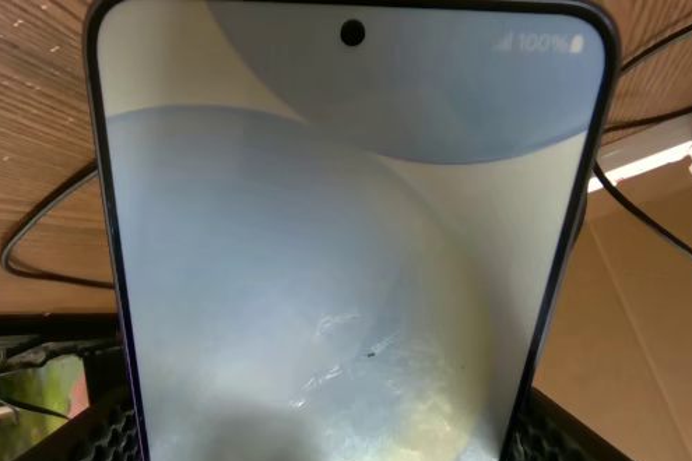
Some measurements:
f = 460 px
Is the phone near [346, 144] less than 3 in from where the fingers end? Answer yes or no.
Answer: Yes.
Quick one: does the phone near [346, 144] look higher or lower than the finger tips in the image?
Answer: Higher.
